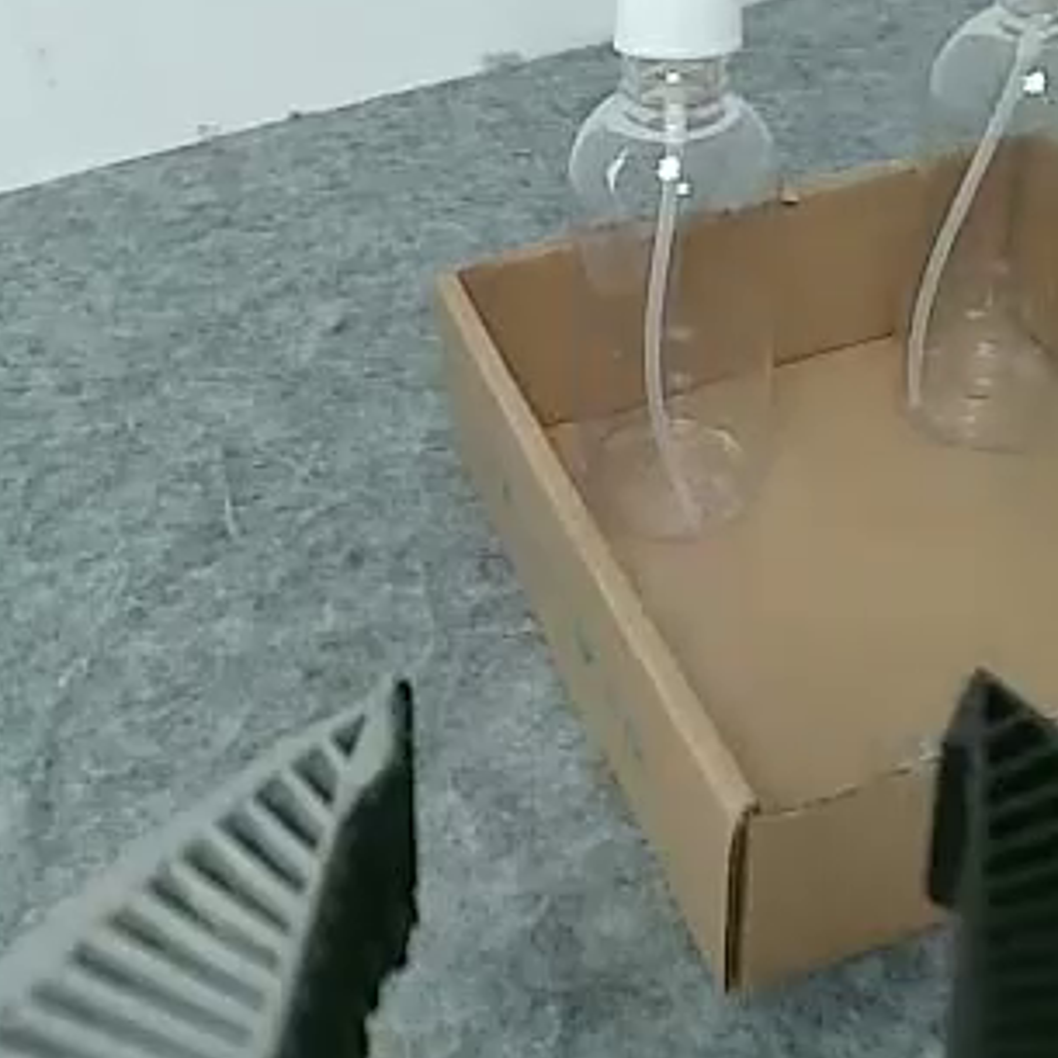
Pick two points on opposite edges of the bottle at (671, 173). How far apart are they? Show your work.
Real size ≈ 3.9 cm
Endpoints: (570, 179), (771, 168)
Size in pixels = √((771 - 570)² + (179 - 168)²) = 201 px
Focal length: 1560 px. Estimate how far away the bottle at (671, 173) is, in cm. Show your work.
Depth = focal length · real size / size in pixels = 1560 · 3.9 / 201 = 30.3 cm
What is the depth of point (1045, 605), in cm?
32.6
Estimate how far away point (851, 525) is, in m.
0.350
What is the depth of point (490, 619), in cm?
31.4
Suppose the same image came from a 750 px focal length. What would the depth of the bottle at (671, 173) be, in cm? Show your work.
Depth = focal length · real size / size in pixels = 750 · 3.9 / 201 = 14.6 cm
